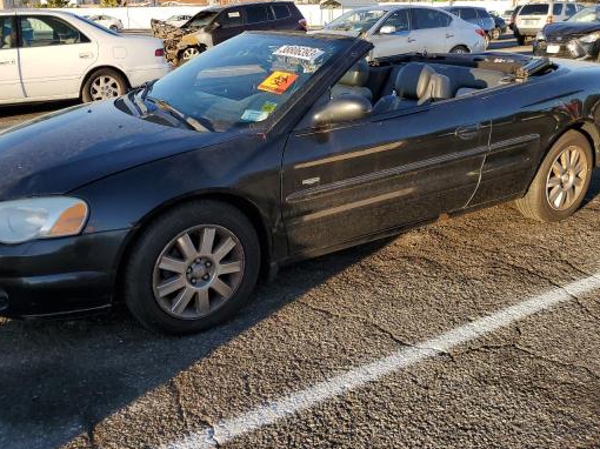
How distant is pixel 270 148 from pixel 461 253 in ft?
5.41

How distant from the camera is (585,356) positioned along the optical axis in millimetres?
2905

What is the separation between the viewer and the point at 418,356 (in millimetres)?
2865

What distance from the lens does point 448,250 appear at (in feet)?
13.3

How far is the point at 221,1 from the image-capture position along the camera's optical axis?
51.6 meters

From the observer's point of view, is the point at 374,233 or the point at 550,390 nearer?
the point at 550,390

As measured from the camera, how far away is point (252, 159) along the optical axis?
3003 mm

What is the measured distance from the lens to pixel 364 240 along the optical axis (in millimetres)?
3546

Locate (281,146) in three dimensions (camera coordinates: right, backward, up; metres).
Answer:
(-0.09, -3.09, 0.40)

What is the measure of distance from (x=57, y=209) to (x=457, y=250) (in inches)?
101

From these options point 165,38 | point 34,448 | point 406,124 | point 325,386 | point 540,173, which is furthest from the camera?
point 165,38

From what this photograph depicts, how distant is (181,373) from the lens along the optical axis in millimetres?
2702

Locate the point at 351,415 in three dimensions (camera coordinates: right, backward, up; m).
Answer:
(0.20, -2.45, -0.76)

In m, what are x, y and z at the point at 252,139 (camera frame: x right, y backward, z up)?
(-0.24, -3.06, 0.43)

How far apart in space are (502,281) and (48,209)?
2.54 m

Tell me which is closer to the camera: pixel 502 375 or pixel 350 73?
pixel 502 375

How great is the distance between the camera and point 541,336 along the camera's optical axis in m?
3.07

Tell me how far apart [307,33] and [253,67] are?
0.48 meters

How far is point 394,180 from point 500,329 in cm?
99

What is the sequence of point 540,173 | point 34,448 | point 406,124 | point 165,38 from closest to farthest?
point 34,448 → point 406,124 → point 540,173 → point 165,38

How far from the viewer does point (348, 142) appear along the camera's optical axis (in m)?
3.28

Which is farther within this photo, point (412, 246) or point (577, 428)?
point (412, 246)

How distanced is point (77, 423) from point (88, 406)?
0.11 m
